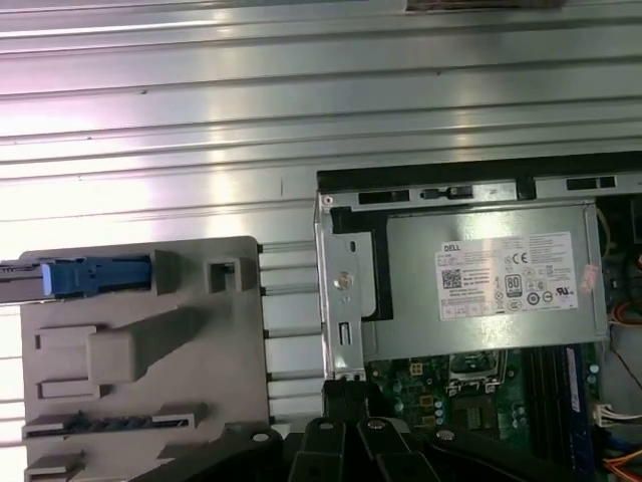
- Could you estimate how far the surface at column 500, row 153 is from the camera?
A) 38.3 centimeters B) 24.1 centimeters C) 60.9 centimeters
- A) 38.3 centimeters
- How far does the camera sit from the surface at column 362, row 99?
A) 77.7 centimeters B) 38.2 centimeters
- B) 38.2 centimeters
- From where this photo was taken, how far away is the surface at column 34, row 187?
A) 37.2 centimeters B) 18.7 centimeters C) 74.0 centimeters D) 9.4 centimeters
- A) 37.2 centimeters
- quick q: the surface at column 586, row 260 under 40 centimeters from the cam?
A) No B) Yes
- B) Yes
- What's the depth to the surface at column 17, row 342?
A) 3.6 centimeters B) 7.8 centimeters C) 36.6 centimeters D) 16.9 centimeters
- C) 36.6 centimeters
